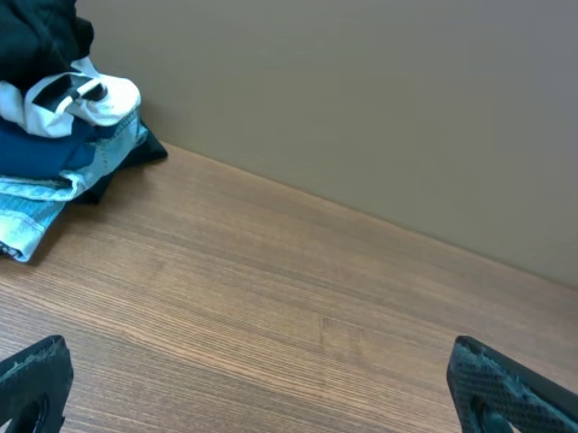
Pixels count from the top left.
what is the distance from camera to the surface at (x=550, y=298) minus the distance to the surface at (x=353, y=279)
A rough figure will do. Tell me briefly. Looks like 6 inches.
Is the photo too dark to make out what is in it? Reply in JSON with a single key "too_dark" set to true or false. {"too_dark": false}
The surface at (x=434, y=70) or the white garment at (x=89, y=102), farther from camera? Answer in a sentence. The surface at (x=434, y=70) lies farther out.
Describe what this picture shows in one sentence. A pile of clothes, including black, white and denim pieces, sits at the upper left of a brown wood-grain surface next to a plain wall, with two dark gripper fingers at the lower corners.
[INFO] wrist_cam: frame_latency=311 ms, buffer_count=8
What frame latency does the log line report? The log line reports a frame latency of 311 ms.
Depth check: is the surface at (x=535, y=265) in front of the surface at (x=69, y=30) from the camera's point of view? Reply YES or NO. NO
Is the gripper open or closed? Open, fingers wide apart
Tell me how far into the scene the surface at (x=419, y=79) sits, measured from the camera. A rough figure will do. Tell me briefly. Depth: 21 inches.
